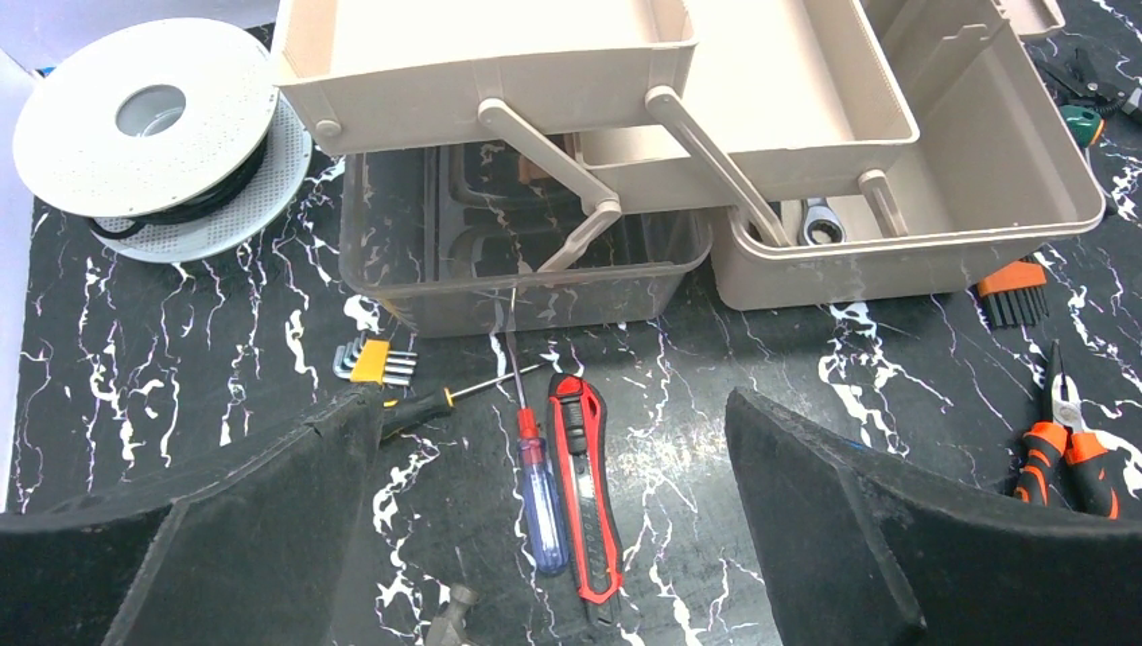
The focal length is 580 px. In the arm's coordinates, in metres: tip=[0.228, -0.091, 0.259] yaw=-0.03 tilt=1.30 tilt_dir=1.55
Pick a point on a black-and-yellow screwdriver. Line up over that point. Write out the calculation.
Black-and-yellow screwdriver: pixel (406, 411)
Going straight down, the gripper lands at: (565, 512)
Offset right in the picture ~ -0.106 m
Offset up in the picture ~ 0.064 m
Picture right, in the arm's axes = (cos(yaw), sin(yaw)) = (cos(-0.03), sin(-0.03)) = (1.000, -0.030)
Picture up, in the arm's axes = (-sin(yaw), cos(yaw)) = (0.030, 1.000)
Move = offset right * picture right + offset up * picture up = -0.106 * (1.000, -0.030) + 0.064 * (0.030, 1.000) = (-0.104, 0.067) m
Goal = tip + move = (0.228, -0.091) + (-0.104, 0.067) = (0.124, -0.024) m
Distance to move = sqrt((-0.104)**2 + 0.067**2) = 0.124 m
Already lined up (within 0.02 m)? 0.124 >= 0.02, so no
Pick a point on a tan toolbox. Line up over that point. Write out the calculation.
Tan toolbox: pixel (391, 67)
Going straight down, the gripper lands at: (565, 512)
Offset right in the picture ~ -0.062 m
Offset up in the picture ~ 0.136 m
Picture right, in the arm's axes = (cos(yaw), sin(yaw)) = (cos(-0.03), sin(-0.03)) = (1.000, -0.030)
Picture up, in the arm's axes = (-sin(yaw), cos(yaw)) = (0.030, 1.000)
Move = offset right * picture right + offset up * picture up = -0.062 * (1.000, -0.030) + 0.136 * (0.030, 1.000) = (-0.058, 0.138) m
Goal = tip + move = (0.228, -0.091) + (-0.058, 0.138) = (0.170, 0.047) m
Distance to move = sqrt((-0.058)**2 + 0.138**2) = 0.150 m
Already lined up (within 0.02 m)? 0.150 >= 0.02, so no
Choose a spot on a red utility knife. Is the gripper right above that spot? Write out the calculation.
Red utility knife: pixel (577, 409)
Going straight down, the gripper lands at: (565, 512)
Offset right in the picture ~ 0.008 m
Offset up in the picture ~ 0.065 m
Picture right, in the arm's axes = (cos(yaw), sin(yaw)) = (cos(-0.03), sin(-0.03)) = (1.000, -0.030)
Picture up, in the arm's axes = (-sin(yaw), cos(yaw)) = (0.030, 1.000)
Move = offset right * picture right + offset up * picture up = 0.008 * (1.000, -0.030) + 0.065 * (0.030, 1.000) = (0.010, 0.065) m
Goal = tip + move = (0.228, -0.091) + (0.010, 0.065) = (0.238, -0.026) m
Distance to move = sqrt(0.010**2 + 0.065**2) = 0.066 m
Lined up (within 0.02 m)? 0.066 >= 0.02, so no
